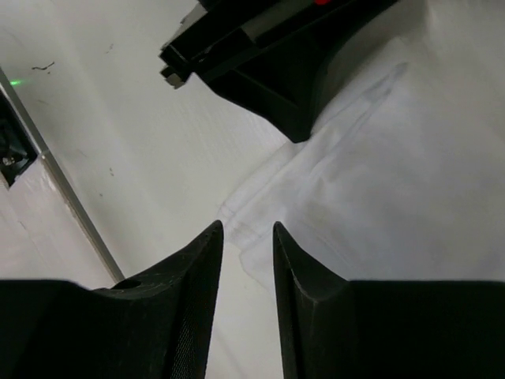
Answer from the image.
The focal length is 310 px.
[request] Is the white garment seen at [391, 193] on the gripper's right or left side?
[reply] That's right.
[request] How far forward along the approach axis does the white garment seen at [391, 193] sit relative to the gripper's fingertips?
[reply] Approximately 3.9 cm.
